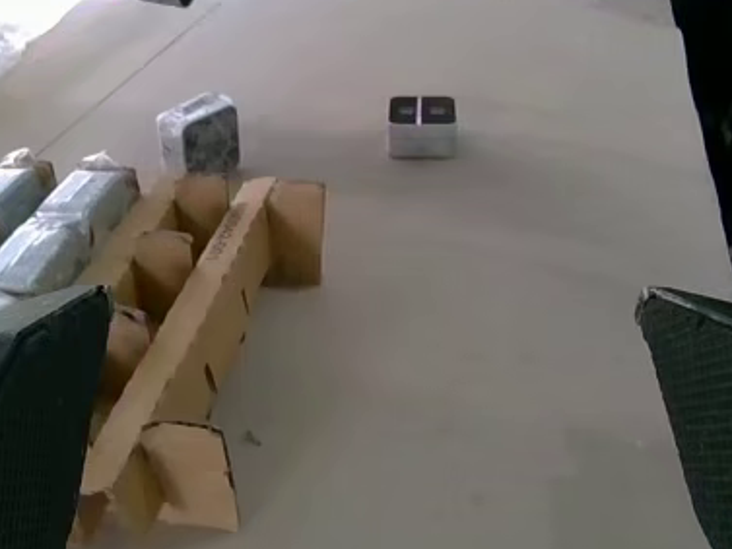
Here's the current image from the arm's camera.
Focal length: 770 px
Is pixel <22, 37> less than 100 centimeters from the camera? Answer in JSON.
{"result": true}
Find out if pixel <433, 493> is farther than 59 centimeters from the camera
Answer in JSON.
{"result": false}
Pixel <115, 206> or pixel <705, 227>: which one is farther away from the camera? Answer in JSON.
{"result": "pixel <705, 227>"}
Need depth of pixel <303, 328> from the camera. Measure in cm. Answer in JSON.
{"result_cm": 31.0}
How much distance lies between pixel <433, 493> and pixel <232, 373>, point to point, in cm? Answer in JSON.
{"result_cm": 9.1}
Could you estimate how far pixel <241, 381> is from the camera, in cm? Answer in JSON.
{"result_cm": 28.6}
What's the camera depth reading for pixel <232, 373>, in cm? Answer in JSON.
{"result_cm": 29.1}
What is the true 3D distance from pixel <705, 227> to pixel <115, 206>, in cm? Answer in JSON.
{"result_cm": 26.7}
